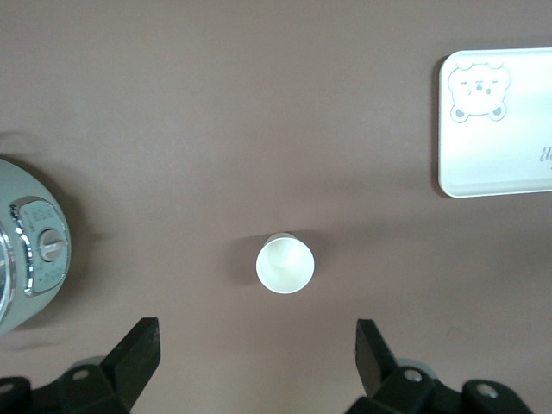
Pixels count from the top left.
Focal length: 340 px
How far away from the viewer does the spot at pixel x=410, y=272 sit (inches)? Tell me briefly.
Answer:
The distance from the camera to the spot at pixel x=410, y=272 is 21.6 inches.
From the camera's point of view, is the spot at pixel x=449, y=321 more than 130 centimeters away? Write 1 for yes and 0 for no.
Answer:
0
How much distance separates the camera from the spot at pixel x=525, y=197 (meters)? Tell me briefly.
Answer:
Seen from the camera, the spot at pixel x=525, y=197 lies at a depth of 0.549 meters.
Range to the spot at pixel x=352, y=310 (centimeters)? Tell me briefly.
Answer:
In camera coordinates, the spot at pixel x=352, y=310 has a depth of 54.9 centimeters.
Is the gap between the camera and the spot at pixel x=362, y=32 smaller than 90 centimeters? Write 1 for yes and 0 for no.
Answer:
1
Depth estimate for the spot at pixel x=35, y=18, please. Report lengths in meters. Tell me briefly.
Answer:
The depth of the spot at pixel x=35, y=18 is 0.451 meters.
